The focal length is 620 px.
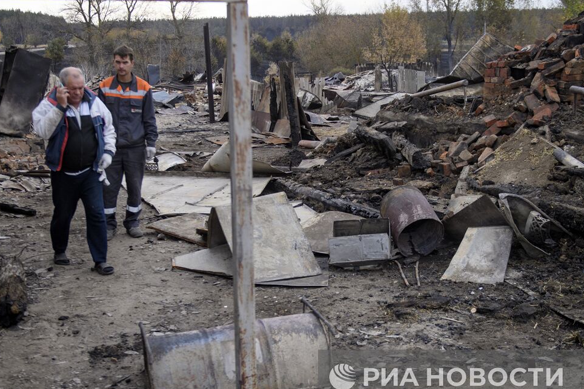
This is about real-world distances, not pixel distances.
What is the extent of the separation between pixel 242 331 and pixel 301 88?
68.2 ft

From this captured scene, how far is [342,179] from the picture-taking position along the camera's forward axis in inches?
367

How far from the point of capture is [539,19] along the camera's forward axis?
67.2 meters

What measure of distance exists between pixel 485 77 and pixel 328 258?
21.7 ft

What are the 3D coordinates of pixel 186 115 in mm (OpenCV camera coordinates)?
(-3628, -2736, 21550)

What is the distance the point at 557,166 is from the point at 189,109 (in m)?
16.9

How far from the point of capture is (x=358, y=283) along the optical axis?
5681mm

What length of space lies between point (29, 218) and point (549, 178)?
254 inches

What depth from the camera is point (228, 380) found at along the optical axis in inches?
141

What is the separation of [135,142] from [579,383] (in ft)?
15.6

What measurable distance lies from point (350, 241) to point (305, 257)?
529 millimetres

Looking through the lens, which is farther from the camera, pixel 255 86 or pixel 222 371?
pixel 255 86

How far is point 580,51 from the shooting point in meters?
9.48

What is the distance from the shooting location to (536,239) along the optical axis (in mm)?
6015

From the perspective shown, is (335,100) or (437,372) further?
(335,100)

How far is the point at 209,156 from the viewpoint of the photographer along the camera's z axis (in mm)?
12033

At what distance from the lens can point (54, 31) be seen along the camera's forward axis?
50571mm

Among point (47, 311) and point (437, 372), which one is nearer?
point (437, 372)

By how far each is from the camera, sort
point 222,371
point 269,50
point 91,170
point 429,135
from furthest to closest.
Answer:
1. point 269,50
2. point 429,135
3. point 91,170
4. point 222,371

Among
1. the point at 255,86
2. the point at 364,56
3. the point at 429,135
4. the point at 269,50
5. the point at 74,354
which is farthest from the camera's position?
the point at 269,50

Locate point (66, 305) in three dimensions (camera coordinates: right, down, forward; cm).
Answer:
(-185, 91, 514)

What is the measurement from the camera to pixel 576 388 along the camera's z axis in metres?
3.71

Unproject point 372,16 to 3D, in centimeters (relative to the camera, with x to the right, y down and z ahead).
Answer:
(733, -1618, 5602)
